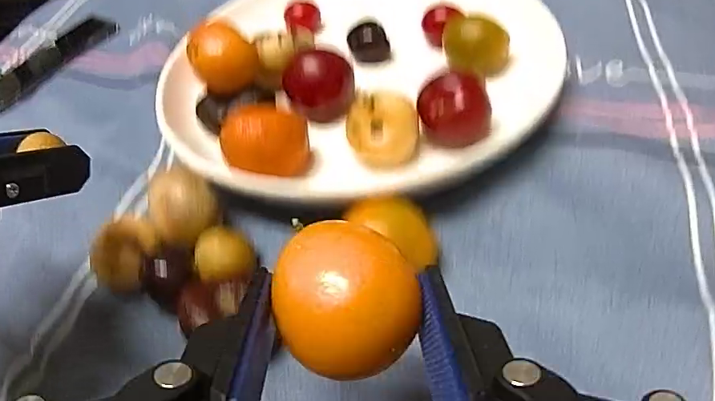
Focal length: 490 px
From the camera's view, which side of the orange @ <343, 290> faces away from the dark purple fruit @ <169, 268>, left or right, so a sideways reach there won't hit the dark purple fruit @ <169, 268>? right
To help someone find the orange @ <343, 290>, should I tell them to look right of the dark purple fruit @ <169, 268> in the image? yes
